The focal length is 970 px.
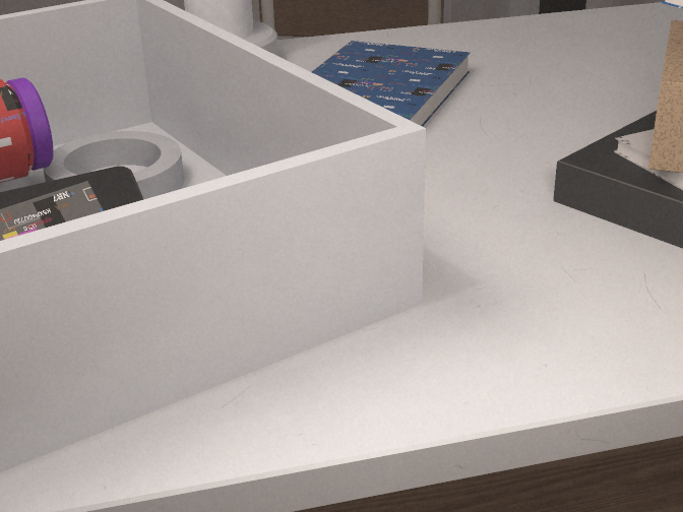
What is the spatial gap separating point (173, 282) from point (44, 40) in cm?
39.5

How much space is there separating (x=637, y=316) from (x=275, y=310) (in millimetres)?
226

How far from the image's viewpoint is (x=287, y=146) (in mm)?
683

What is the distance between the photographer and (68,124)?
84.8cm

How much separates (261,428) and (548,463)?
4.702 ft

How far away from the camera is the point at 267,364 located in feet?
1.847

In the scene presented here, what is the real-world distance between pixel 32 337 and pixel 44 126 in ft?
0.932

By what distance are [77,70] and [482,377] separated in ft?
1.563

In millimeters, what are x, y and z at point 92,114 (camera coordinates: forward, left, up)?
(857, 220, 126)

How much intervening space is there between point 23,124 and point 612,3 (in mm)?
2387

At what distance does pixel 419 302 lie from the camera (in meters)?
0.615

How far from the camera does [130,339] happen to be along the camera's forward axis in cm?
50.1

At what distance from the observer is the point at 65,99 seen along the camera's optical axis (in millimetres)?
837

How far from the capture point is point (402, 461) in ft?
1.647

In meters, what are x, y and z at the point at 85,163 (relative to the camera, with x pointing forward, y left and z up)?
(0.793, 0.210, 0.076)

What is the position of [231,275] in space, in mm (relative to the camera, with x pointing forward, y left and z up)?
(521, 59, -11)

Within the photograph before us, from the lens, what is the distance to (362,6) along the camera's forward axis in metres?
2.152

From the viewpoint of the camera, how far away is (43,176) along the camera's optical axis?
2.604 feet
